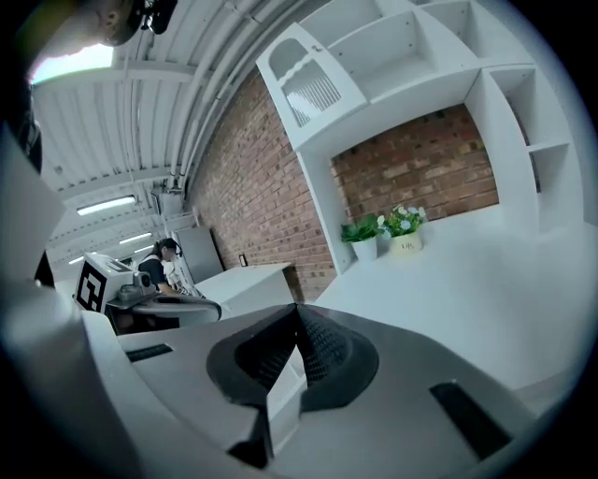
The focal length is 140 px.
Prompt: What distance separates the plants near <378, 229> from the camera, in centimeters? A rough figure will do.
Response: 49

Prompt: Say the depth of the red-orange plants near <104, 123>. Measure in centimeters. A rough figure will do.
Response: Red-orange plants not visible

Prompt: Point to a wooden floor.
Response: Can't see any wooden floor

